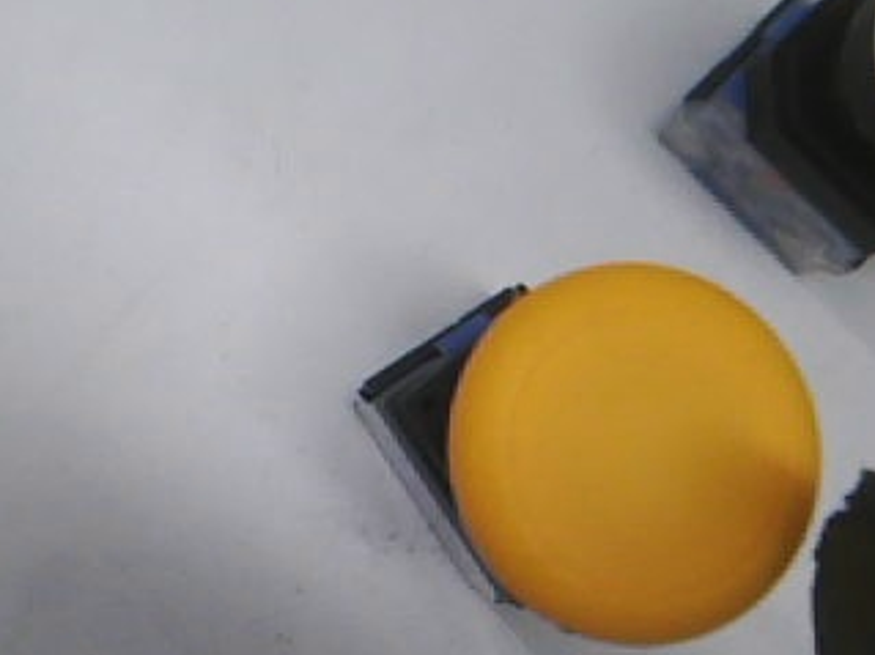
I need the width of the yellow button near x=632, y=450. Give it in cm. Format: JSON
=> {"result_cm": 3.8}
Depth estimate for the yellow button near x=632, y=450, please. Give it in cm. Format: JSON
=> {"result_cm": 13.5}
